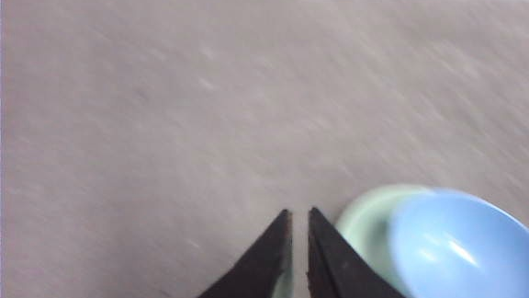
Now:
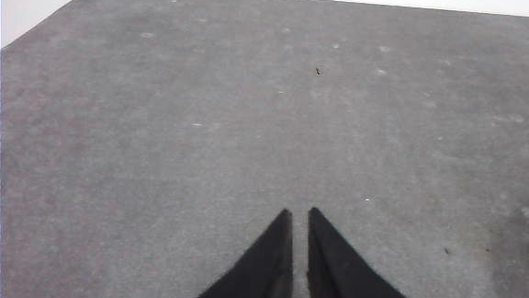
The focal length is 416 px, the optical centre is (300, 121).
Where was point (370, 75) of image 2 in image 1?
[194, 92]
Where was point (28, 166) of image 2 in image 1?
out of view
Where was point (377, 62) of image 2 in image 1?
[201, 73]
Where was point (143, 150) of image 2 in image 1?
out of view
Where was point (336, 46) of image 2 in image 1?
[159, 57]
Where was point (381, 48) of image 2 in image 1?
[205, 54]
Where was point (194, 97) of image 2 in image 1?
[3, 153]
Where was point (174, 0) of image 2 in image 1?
out of view
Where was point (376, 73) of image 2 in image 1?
[199, 88]
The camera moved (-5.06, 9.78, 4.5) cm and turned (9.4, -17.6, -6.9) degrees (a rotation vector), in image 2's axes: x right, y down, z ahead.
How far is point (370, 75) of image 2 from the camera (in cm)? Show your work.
In image 1: (194, 92)
Lens distortion: small
Without the rotation = (194, 92) rotated by (-9.4, 17.6, 6.9) degrees = (324, 156)
Disparity in y = 156 − 75 = 81 px
Pixels from centre = 156 − 121 = 35 px
Depth = (focal length × move down − pixels from centre × move ahead) ÷ disparity = (416 × 9.78 − 35 × 4.5) ÷ 81 = (4068.48 − 157.5) ÷ 81 = 3910.98 ÷ 81 = 48.3 cm
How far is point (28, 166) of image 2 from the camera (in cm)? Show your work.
In image 1: out of view, so can't triangulate
Estimated depth ≈ 30.3 cm
